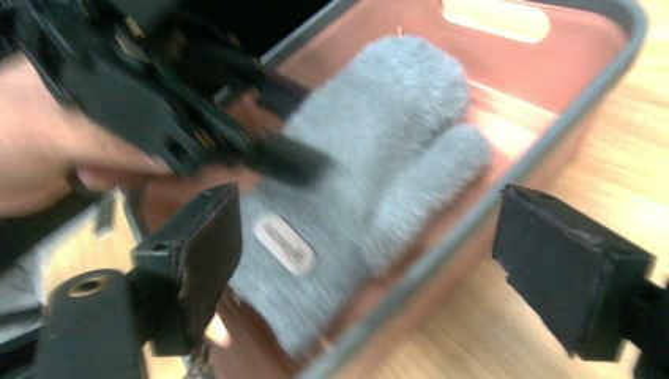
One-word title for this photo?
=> Mitten
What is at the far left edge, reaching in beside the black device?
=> A person's hand
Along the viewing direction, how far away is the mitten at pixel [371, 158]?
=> 19.4 centimetres
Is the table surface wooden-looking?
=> Yes, it has a light wood look.
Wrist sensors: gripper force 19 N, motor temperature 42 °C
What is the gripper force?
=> The gripper force is 19 N.
